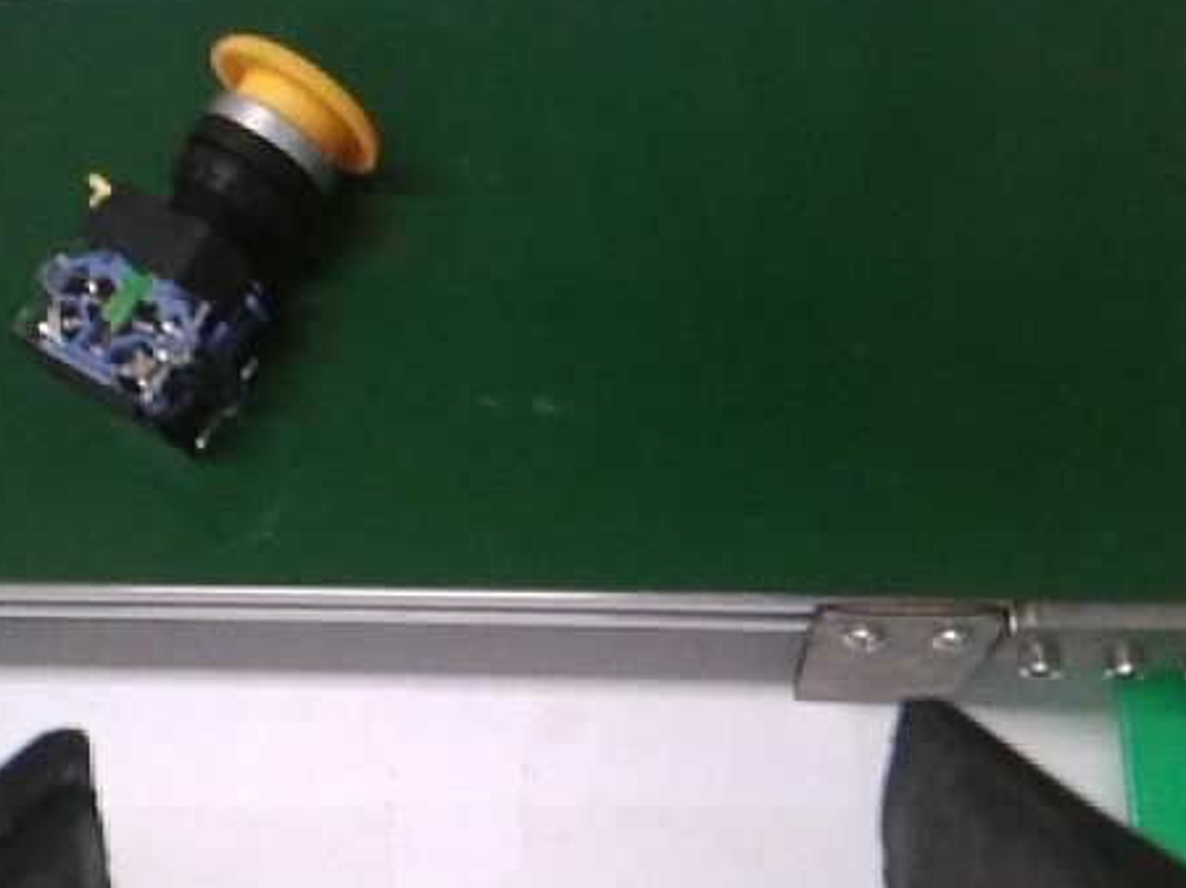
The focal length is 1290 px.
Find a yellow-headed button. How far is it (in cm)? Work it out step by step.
Position in the image: (264, 69)
Endpoints: (221, 39), (378, 152)
Size in the image = sqrt((378 - 221)^2 + (152 - 39)^2) = 193 px
Actual size: about 3.8 cm
Depth = focal length * actual size / size in the image = 1290 * 3.8 / 193 = 25.4 cm
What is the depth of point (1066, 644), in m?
0.237
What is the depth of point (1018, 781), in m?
0.096
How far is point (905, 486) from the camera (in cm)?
24.6
